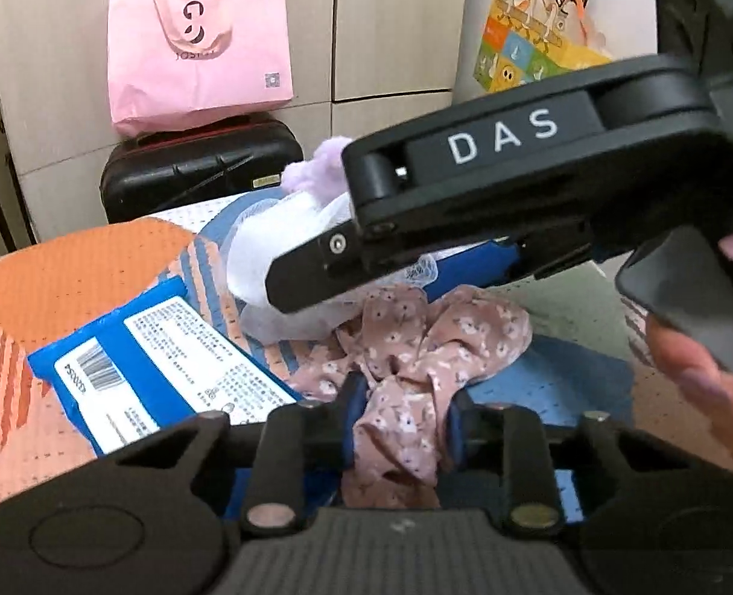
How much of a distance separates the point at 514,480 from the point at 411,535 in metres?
0.024

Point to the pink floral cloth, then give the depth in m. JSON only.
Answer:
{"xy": [425, 343], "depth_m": 0.149}

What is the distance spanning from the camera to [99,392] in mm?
146

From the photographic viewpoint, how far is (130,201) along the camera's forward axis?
655mm

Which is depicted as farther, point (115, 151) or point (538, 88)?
point (115, 151)

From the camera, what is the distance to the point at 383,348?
15.4cm

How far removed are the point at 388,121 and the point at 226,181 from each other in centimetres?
51.0

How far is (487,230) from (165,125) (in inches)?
28.92

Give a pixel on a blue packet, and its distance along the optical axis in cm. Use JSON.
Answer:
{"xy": [154, 355], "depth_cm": 15.9}

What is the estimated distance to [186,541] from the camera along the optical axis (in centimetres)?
5.3

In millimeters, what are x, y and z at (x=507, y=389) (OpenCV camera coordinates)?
(59, 39, 179)

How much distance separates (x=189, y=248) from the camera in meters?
0.252

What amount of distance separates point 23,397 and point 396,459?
0.576 ft

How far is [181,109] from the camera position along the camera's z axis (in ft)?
2.144

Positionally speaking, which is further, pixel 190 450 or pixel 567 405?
pixel 567 405

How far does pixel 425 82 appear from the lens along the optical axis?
1022 millimetres

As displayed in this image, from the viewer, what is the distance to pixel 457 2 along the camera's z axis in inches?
35.67

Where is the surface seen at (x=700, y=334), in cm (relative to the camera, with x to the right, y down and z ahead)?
(9.3, 1.2, 10.1)

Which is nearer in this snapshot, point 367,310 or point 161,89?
point 367,310
